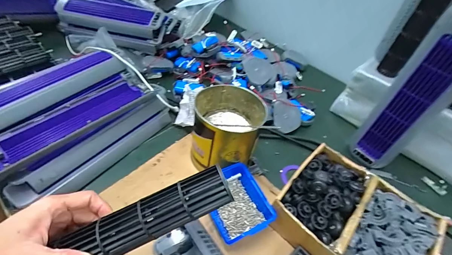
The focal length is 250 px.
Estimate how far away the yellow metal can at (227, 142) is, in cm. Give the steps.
Endpoints: (222, 84), (222, 167)
Real size ≈ 15.1 cm
Apparent size = 167 - 84 = 83 px
Depth = focal length × real size / apparent size = 250 × 15.1 / 83 = 45.5 cm
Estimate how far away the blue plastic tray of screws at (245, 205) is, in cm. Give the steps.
Endpoints: (221, 169), (259, 232)
Real size ≈ 11.9 cm
Apparent size = √((259 - 221)² + (232 - 169)²) = 74 px
Depth = focal length × real size / apparent size = 250 × 11.9 / 74 = 40.2 cm
